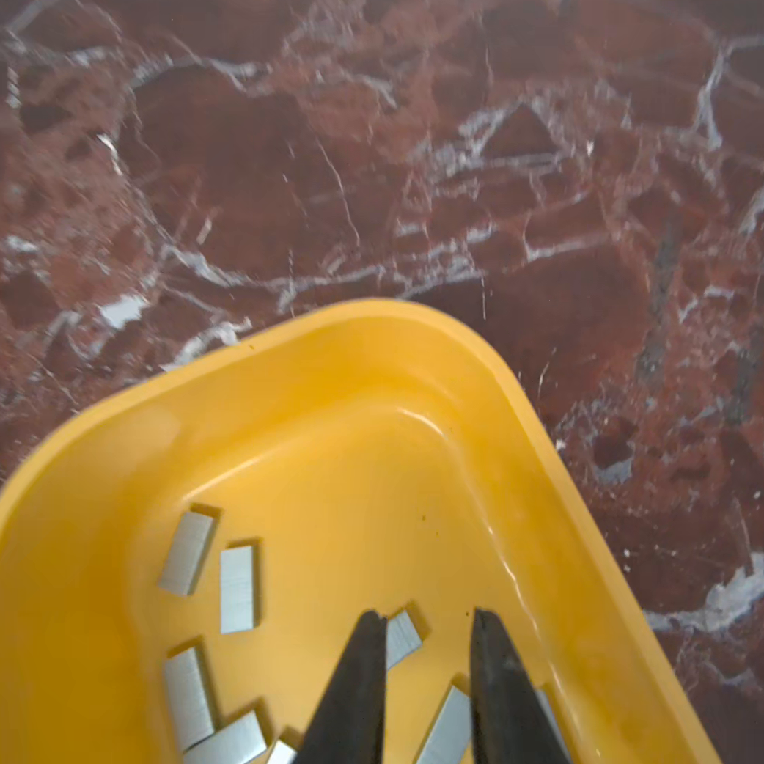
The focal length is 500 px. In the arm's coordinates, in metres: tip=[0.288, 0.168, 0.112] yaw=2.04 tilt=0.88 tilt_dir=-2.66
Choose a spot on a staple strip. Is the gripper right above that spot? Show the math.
Staple strip: at (405, 638)
Going straight down, the gripper lands at: (423, 608)
Error right in the picture ≈ -0.007 m
Error up in the picture ≈ -0.010 m
Picture right, in the arm's axes = (cos(yaw), sin(yaw)) = (cos(2.04), sin(2.04)) = (-0.452, 0.892)
Picture up, in the arm's axes = (-sin(yaw), cos(yaw)) = (-0.892, -0.452)
Move = error right × picture right + error up × picture up = -0.007 × (-0.452, 0.892) + (-0.010) × (-0.892, -0.452) = (0.012, -0.002) m
Goal = tip + move = (0.288, 0.168) + (0.012, -0.002) = (0.300, 0.166) m
Length of the move = √(0.012² + (-0.002)²) = 0.012 m
Lined up (within 0.02 m)? 0.012 < 0.02, so yes
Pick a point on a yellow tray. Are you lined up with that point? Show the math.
Yellow tray: at (94, 454)
Going straight down, the gripper lands at: (423, 608)
Error right in the picture ≈ -0.101 m
Error up in the picture ≈ 0.043 m
Picture right, in the arm's axes = (cos(yaw), sin(yaw)) = (cos(2.04), sin(2.04)) = (-0.452, 0.892)
Picture up, in the arm's axes = (-sin(yaw), cos(yaw)) = (-0.892, -0.452)
Move = error right × picture right + error up × picture up = -0.101 × (-0.452, 0.892) + 0.043 × (-0.892, -0.452) = (0.007, -0.110) m
Goal = tip + move = (0.288, 0.168) + (0.007, -0.110) = (0.295, 0.058) m
Length of the move = √(0.007² + (-0.110)²) = 0.110 m
Lined up (within 0.02 m)? 0.110 ≥ 0.02, so no
